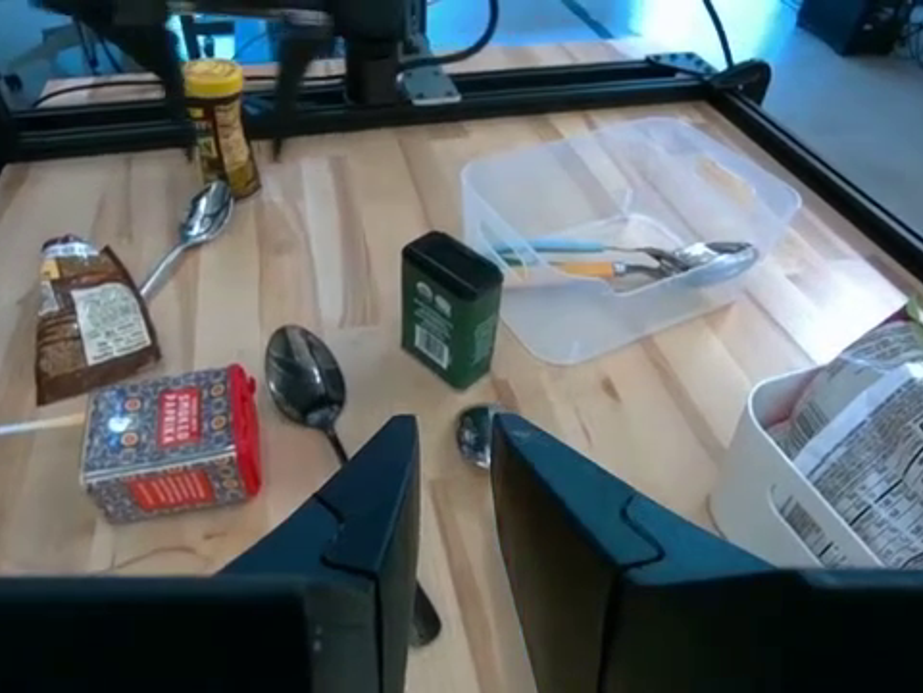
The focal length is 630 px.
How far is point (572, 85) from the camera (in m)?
0.68
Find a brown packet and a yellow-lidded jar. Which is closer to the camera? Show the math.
Brown packet: at (97, 345), depth ~ 40.8 cm
Yellow-lidded jar: at (212, 76), depth ~ 47.4 cm
Depths: 40.8 < 47.4
Answer: brown packet
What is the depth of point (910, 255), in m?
0.48
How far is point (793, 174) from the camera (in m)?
0.58
